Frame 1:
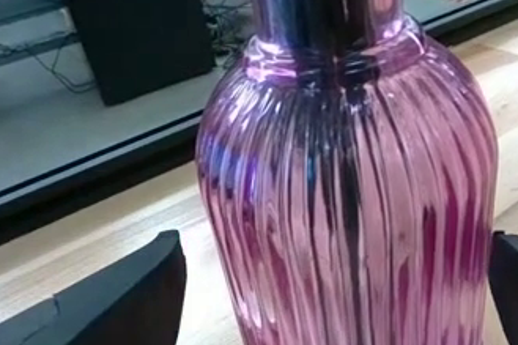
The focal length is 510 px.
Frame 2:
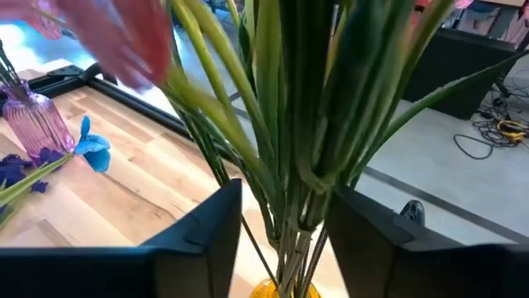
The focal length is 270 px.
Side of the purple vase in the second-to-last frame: right.
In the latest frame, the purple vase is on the left.
